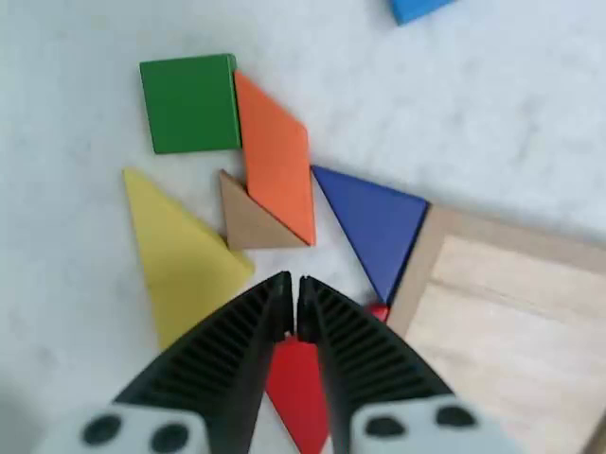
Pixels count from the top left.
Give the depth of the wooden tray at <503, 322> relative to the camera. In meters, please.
The range from the camera to the wooden tray at <503, 322> is 0.176 meters.
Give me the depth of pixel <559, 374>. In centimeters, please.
Pixel <559, 374> sits 18.2 centimeters from the camera.
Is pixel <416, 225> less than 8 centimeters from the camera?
no
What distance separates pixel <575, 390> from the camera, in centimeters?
Pixel <575, 390> has a depth from the camera of 18.3 centimeters.
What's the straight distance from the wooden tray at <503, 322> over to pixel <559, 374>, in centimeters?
The straight-line distance between the wooden tray at <503, 322> and pixel <559, 374> is 3.6 centimeters.
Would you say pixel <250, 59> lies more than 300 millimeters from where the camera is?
no
